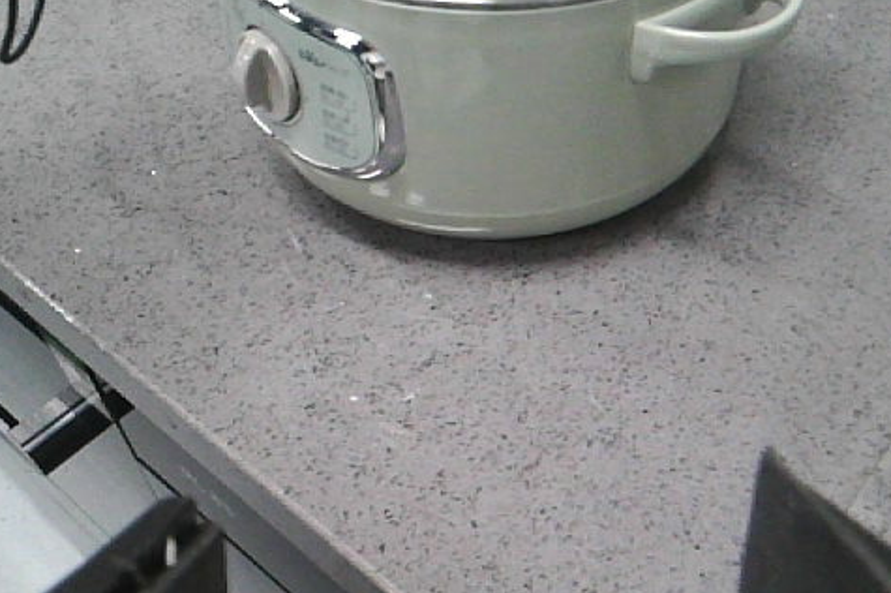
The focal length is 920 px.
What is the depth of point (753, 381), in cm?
38.3
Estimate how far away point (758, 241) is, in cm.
43.6
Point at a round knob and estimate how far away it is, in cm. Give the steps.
Location: (265, 76)
Opposite edges: (246, 32), (284, 122)
Apparent size = sqrt((284 - 246)^2 + (122 - 32)^2) = 98 px
True size ≈ 3.8 cm
Distance = focal length * true size / apparent size = 920 * 3.8 / 98 = 35.7 cm
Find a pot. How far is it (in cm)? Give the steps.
Location: (535, 109)
Opposite edges: (235, 56), (751, 56)
Apparent size = 751 - 235 = 516 px
True size ≈ 20.0 cm
Distance = focal length * true size / apparent size = 920 * 20.0 / 516 = 35.7 cm
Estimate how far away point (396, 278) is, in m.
0.42
